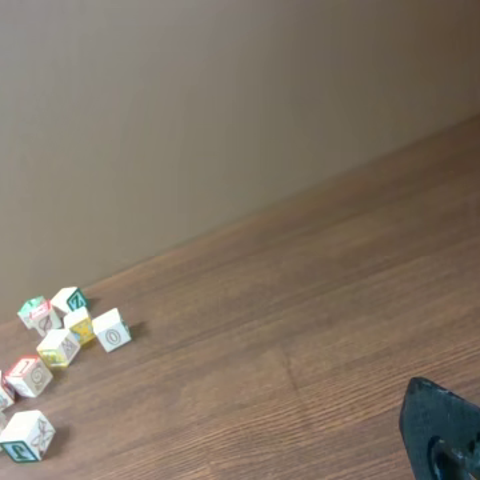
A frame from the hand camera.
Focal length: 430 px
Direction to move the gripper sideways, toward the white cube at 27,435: left.
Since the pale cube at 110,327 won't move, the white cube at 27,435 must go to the right in the image to meet it.
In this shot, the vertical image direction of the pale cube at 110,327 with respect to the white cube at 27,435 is up.
